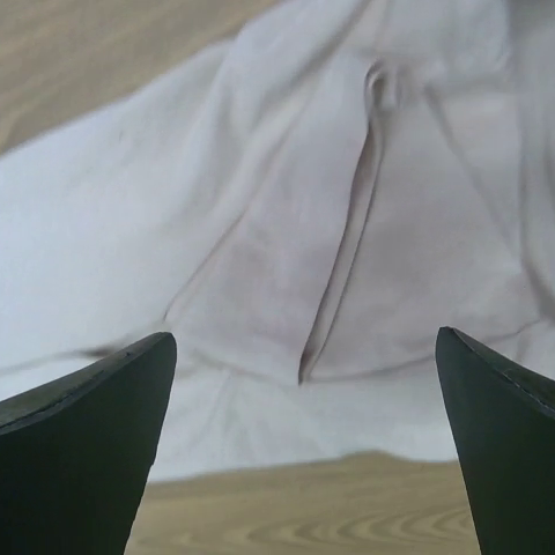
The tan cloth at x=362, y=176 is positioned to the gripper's right.
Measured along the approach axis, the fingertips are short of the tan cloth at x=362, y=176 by 99 mm.
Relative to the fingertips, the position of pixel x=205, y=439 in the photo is lower.
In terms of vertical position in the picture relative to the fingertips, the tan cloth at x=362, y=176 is further up.
